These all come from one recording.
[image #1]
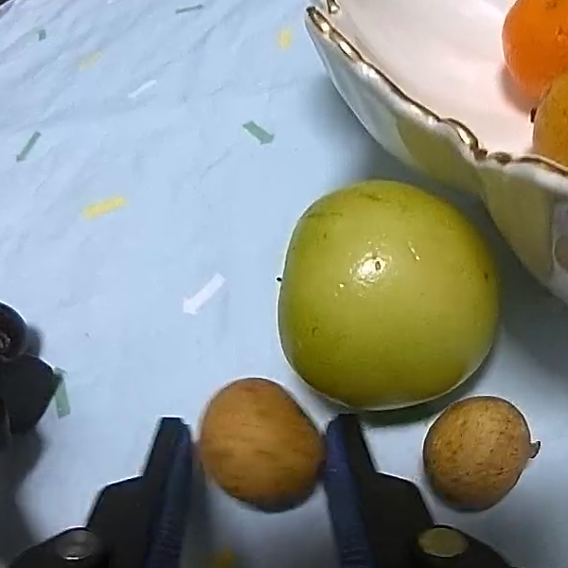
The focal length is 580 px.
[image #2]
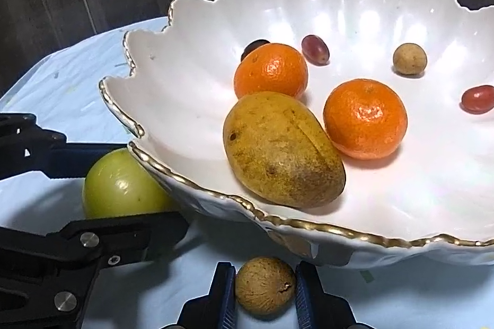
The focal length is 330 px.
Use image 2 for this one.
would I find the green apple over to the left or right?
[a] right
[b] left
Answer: b
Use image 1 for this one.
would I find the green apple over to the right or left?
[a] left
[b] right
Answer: b
